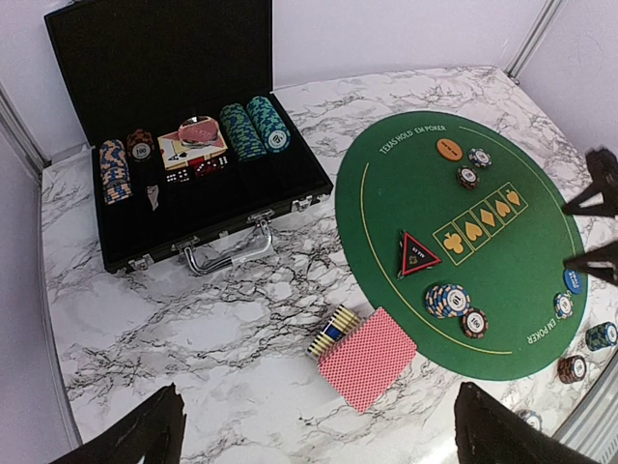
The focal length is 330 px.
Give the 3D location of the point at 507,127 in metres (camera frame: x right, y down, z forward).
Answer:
(0.423, -0.244, 0.603)

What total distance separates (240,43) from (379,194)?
294 millimetres

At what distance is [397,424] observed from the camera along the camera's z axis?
31.3cm

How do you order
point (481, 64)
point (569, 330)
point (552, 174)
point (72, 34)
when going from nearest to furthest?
point (72, 34), point (569, 330), point (552, 174), point (481, 64)

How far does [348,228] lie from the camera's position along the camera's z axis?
41.9 centimetres

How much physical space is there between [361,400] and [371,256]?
0.18 meters

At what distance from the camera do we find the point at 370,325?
32.9cm

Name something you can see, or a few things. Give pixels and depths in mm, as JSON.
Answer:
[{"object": "red-backed cards", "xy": [369, 359], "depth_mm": 311}, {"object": "chip rows", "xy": [263, 117], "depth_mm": 443}]

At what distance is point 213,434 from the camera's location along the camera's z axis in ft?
0.94

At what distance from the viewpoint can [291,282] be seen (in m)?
0.38

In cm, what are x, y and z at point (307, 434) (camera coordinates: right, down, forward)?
(-0.8, 20.5, 29.9)

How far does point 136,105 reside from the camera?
0.38 m

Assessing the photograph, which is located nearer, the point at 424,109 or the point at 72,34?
the point at 72,34

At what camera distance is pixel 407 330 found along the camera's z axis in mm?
365

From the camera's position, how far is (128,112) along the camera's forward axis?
15.03 inches

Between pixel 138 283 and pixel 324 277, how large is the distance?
0.741ft

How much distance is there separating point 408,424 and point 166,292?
0.32m

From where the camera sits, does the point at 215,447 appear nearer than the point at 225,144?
Yes
